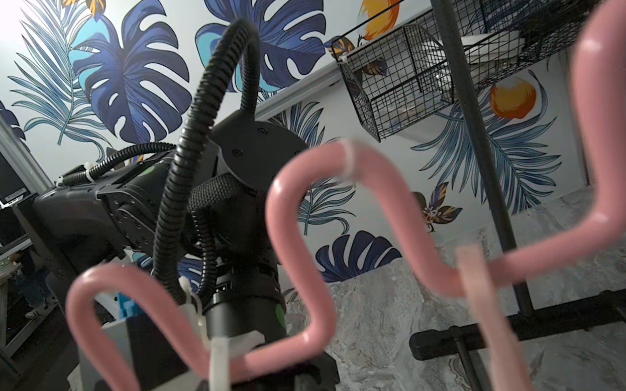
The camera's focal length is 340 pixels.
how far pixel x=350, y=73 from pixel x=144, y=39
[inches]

14.9 inches.

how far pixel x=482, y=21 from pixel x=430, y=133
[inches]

7.4 inches.

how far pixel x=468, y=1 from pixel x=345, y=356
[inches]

23.0 inches.

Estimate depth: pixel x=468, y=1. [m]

0.601 metres.

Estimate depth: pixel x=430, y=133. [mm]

715 millimetres.

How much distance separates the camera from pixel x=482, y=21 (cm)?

61.0 centimetres.

